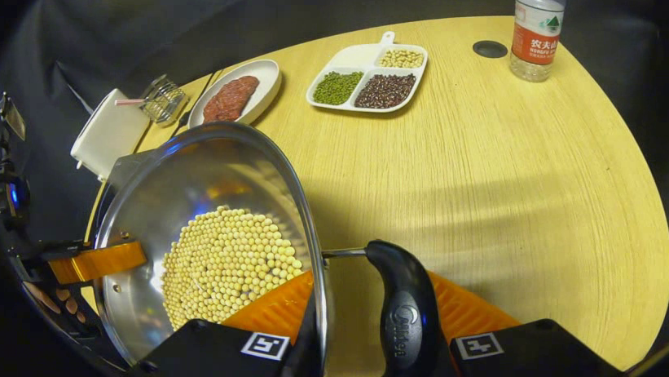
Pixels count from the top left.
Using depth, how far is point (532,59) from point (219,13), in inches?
Roughly 25.0 in.
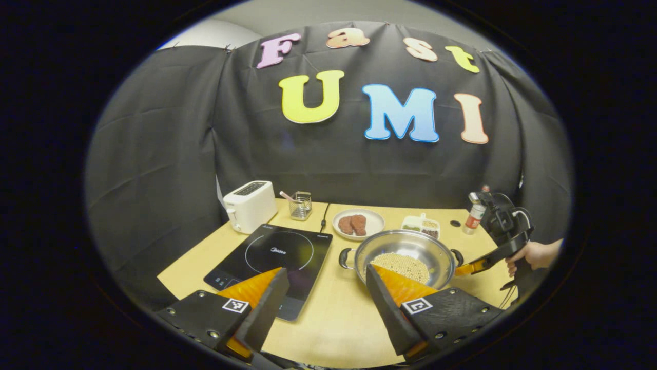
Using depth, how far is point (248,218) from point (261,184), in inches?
Roughly 7.8 in.
